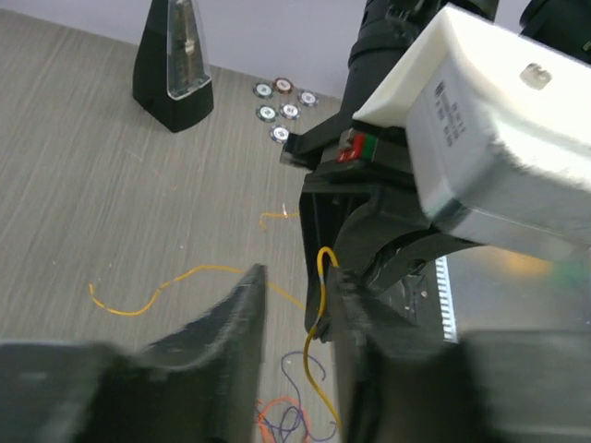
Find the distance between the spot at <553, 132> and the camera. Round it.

The depth is 8 centimeters.

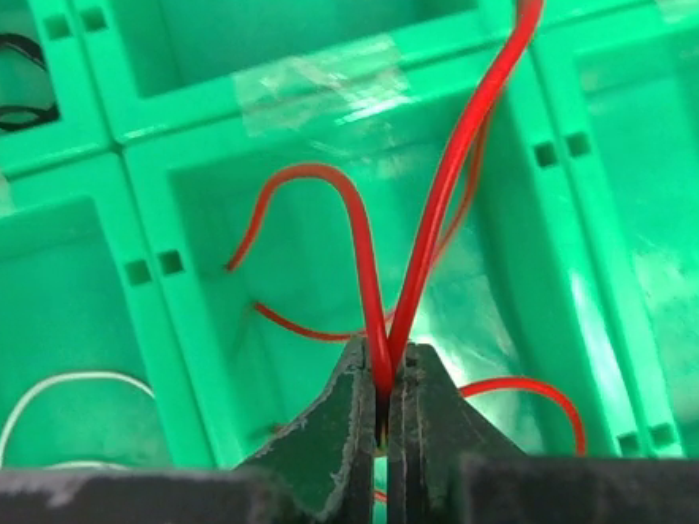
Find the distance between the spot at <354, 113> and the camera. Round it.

The depth is 20 centimeters.

